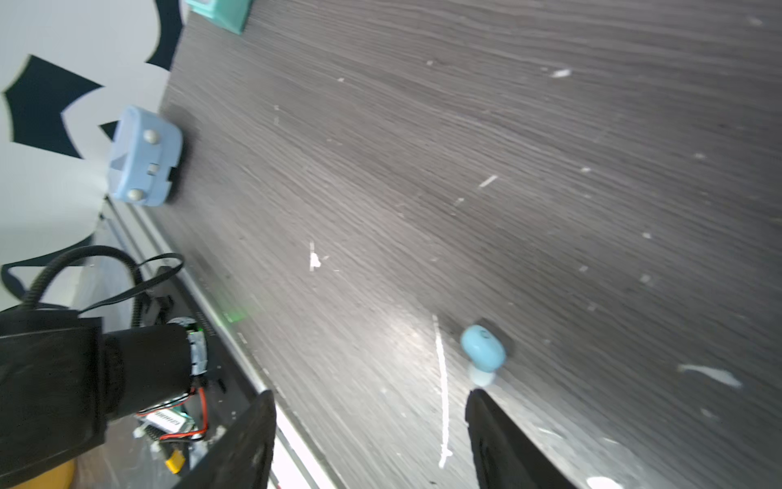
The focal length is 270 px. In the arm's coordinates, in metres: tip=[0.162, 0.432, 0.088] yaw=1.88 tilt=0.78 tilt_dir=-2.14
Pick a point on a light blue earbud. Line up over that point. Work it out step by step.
Light blue earbud: at (482, 349)
Where the gripper would land: (439, 352)
Offset right in the image ≈ 0.025 m
Offset up in the image ≈ 0.007 m
Image right, in the arm's axes = (cos(yaw), sin(yaw)) = (cos(1.88), sin(1.88)) = (-0.304, 0.953)
Image up, in the arm's axes = (-sin(yaw), cos(yaw)) = (-0.953, -0.304)
Move = offset right × image right + offset up × image up = 0.025 × (-0.304, 0.953) + 0.007 × (-0.953, -0.304) = (-0.014, 0.022) m
Goal = tip + move = (0.162, 0.432) + (-0.014, 0.022) = (0.148, 0.454) m
Distance to move = √((-0.014)² + 0.022²) = 0.026 m
Already lined up (within 0.02 m)? 0.026 ≥ 0.02, so no
